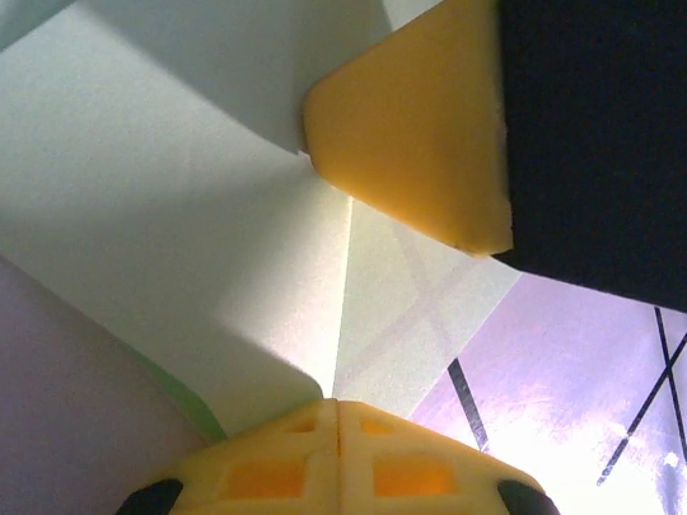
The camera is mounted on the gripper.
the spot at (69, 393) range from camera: 68 mm.
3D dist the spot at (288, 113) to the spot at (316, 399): 51 mm.
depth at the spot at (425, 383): 114 mm.
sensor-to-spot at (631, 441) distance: 183 mm.
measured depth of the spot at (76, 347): 69 mm.
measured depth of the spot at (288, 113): 87 mm.
